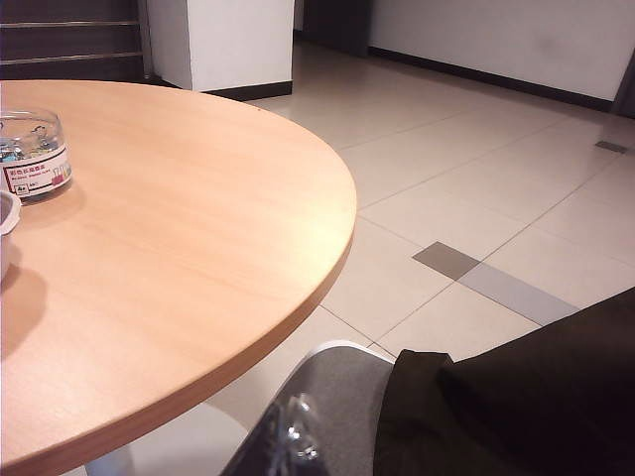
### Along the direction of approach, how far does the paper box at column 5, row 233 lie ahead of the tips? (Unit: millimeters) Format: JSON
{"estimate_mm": 193}

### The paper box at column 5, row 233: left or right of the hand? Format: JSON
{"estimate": "left"}

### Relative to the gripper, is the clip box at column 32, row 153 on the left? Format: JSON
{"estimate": true}

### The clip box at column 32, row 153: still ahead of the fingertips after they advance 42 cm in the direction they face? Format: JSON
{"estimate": false}

